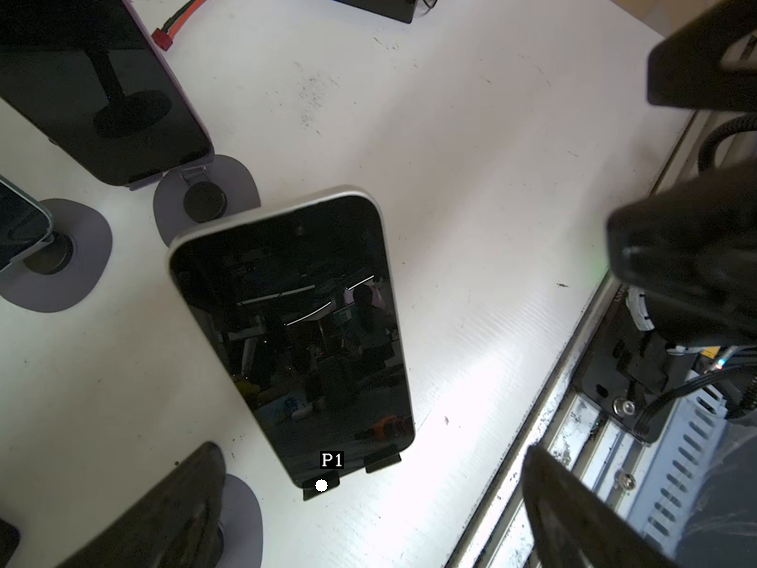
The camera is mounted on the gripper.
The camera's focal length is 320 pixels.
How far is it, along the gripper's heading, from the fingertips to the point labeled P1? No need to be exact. Approximately 46 millimeters.
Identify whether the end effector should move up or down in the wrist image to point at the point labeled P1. Down.
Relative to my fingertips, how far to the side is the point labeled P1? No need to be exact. Left: 29 millimeters.
